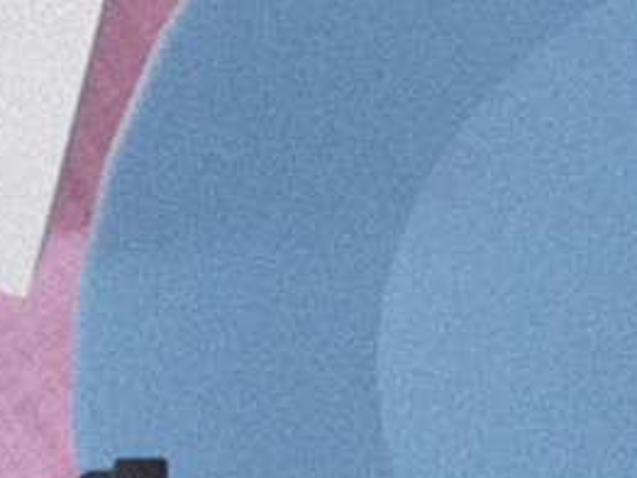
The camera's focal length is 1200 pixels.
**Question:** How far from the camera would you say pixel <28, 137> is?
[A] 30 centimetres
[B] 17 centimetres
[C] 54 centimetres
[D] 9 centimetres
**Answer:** B

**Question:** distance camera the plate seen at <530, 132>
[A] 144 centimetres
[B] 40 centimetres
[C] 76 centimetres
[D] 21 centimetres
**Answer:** D

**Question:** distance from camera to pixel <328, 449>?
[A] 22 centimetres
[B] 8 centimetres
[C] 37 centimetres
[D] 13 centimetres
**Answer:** A

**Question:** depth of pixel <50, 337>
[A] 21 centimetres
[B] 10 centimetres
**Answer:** A

